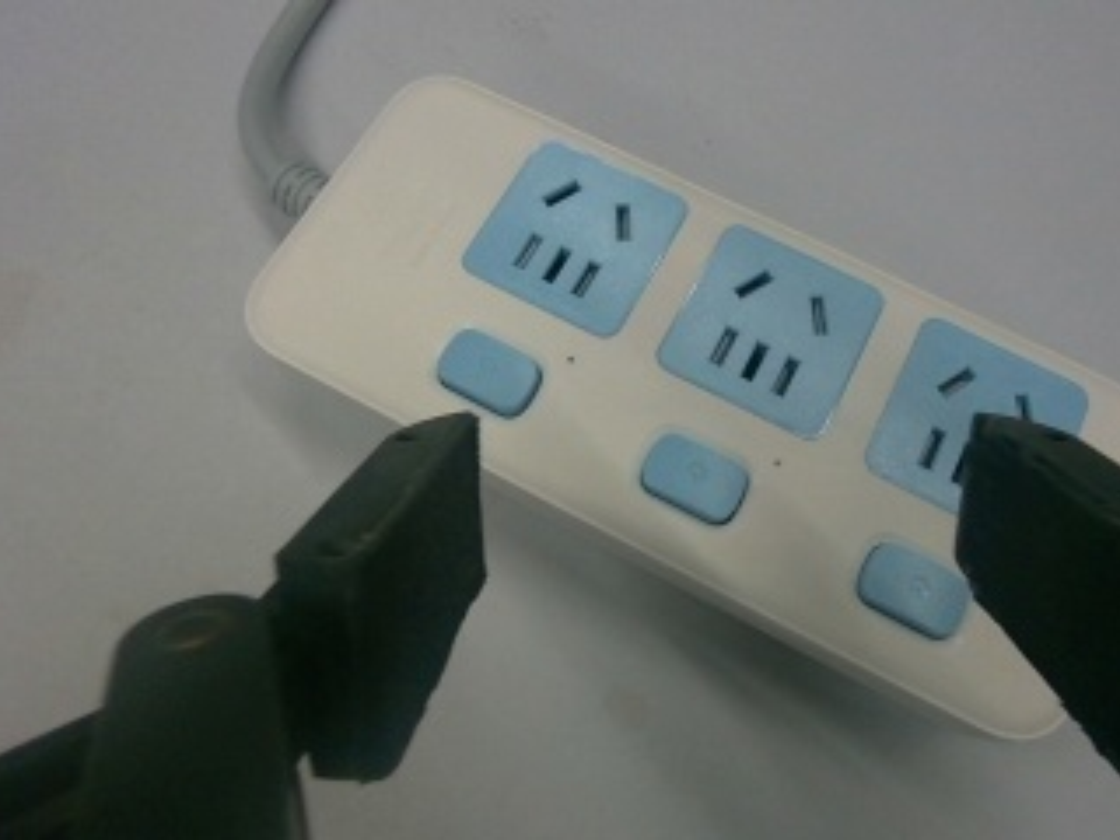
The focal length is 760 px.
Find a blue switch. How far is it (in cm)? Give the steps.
Position in the image: (908, 586)
Edges: (864, 565), (964, 615)
Span in pixels = sqrt((964 - 864)**2 + (615 - 565)**2) = 112 px
Real span ~ 1.8 cm
Depth = focal length * real span / span in pixels = 760 * 1.8 / 112 = 12.2 cm
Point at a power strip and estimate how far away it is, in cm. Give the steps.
Position in the image: (722, 390)
Edges: (633, 552), (785, 229)
Span in pixels = sqrt((785 - 633)**2 + (552 - 229)**2) = 357 px
Real span ~ 7.0 cm
Depth = focal length * real span / span in pixels = 760 * 7.0 / 357 = 14.9 cm
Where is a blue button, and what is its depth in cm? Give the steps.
Position in the image: (694, 477)
Edges: (648, 455), (738, 500)
Span in pixels = sqrt((738 - 648)**2 + (500 - 455)**2) = 101 px
Real span ~ 1.8 cm
Depth = focal length * real span / span in pixels = 760 * 1.8 / 101 = 13.5 cm
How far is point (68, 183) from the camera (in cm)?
18.2
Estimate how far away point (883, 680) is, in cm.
12.6
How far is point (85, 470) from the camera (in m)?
0.162
